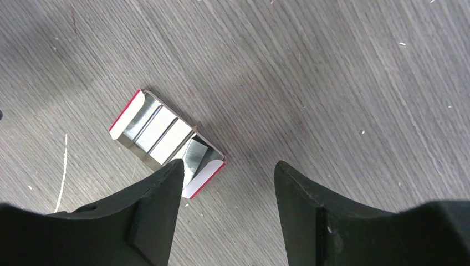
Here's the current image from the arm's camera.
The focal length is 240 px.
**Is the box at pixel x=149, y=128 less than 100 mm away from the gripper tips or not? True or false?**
True

